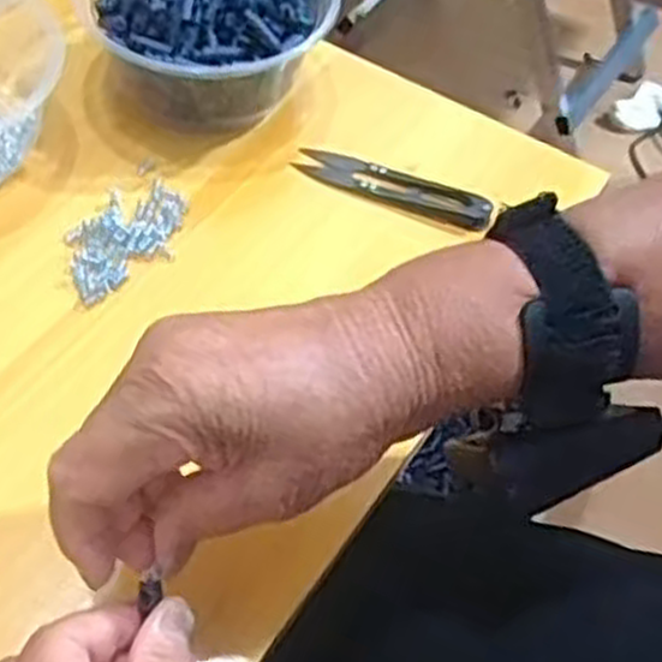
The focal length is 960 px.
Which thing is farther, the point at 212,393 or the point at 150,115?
the point at 150,115

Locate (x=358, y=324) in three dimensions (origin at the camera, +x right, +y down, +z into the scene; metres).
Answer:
(0.008, -0.002, 0.296)

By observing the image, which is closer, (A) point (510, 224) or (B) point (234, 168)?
(A) point (510, 224)

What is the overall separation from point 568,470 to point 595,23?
1.202 metres

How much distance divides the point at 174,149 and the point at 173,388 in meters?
0.249

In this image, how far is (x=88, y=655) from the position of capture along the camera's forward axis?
29.0cm

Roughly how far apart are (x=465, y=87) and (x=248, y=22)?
903 mm

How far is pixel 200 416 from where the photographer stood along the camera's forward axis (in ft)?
0.891

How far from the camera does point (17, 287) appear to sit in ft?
1.424

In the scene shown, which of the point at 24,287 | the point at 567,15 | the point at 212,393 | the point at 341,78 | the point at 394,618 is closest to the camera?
the point at 212,393

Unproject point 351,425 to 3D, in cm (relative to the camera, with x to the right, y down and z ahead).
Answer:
(0.6, 2.9, 28.8)

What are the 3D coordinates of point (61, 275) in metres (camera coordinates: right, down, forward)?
(-0.126, -0.026, 0.438)

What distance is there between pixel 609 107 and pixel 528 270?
1.044m

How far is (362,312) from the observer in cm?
29.9

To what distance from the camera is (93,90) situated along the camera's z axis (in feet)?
1.666

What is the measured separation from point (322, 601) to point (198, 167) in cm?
23.1

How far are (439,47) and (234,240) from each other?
3.095 feet

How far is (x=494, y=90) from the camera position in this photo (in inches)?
51.39

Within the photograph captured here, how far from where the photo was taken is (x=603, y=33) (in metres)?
1.398

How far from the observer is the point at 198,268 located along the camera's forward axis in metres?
0.453

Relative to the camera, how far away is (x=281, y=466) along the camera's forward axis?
28.5 cm

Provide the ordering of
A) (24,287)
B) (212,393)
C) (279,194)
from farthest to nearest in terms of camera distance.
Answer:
(279,194), (24,287), (212,393)

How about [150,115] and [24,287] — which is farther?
[150,115]
